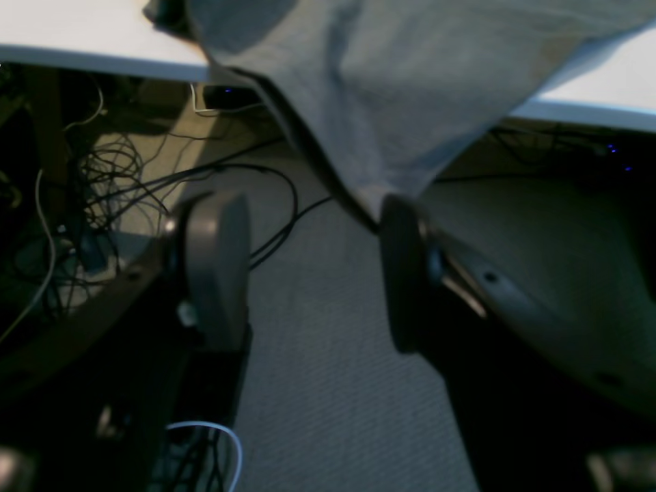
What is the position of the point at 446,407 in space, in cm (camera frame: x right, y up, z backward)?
(24.5, -33.6, -79.1)

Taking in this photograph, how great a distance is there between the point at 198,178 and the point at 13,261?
50.0 cm

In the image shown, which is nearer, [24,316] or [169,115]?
[24,316]

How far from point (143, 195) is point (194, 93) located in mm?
467

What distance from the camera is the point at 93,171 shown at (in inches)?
41.02

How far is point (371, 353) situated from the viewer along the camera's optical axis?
2.760 feet

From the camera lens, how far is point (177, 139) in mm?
1156

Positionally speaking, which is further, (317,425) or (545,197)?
(545,197)

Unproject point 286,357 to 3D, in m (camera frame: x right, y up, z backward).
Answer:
(-0.093, -0.247, -0.822)

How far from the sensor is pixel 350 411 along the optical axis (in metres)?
0.77

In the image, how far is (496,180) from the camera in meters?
1.14

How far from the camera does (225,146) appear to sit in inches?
45.37

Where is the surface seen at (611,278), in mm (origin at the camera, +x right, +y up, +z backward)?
(709, -82, -978)

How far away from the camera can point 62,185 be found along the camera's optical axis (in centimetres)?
84.6

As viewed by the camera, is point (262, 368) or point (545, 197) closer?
point (262, 368)

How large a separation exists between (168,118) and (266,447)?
1.03 m

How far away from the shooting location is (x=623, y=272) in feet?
3.25

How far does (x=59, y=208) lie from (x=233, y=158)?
47.9cm

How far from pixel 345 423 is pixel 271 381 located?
0.568 ft

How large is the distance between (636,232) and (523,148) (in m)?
0.38

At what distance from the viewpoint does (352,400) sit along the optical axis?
2.578 feet
